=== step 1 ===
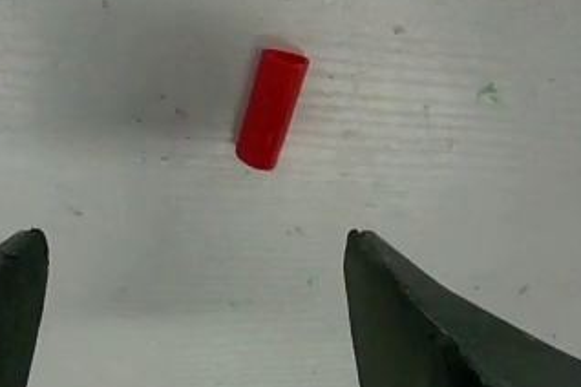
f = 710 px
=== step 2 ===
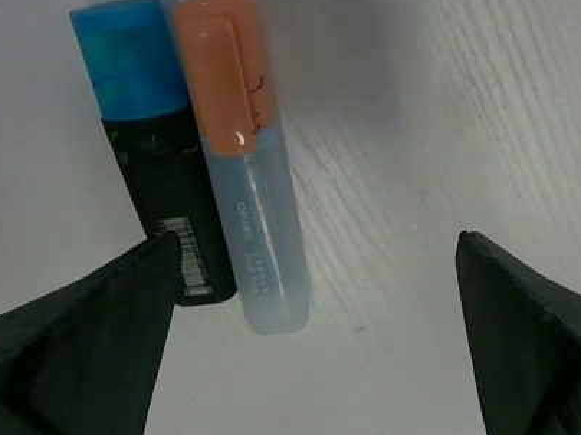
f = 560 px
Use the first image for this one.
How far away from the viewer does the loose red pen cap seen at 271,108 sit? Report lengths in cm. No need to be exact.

18 cm

